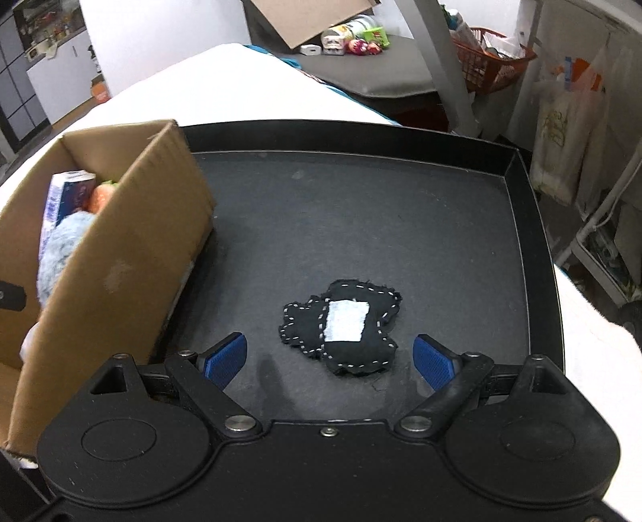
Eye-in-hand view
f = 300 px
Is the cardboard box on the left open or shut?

The cardboard box on the left is open.

what is distance of the box at <116, 257> to the camera

4.4 in

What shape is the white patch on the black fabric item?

Roughly rectangular

So how far away from us is the black stitched fabric toy at <341, 327> in this picture?

5.8 in

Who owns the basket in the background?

Can't tell from the photo

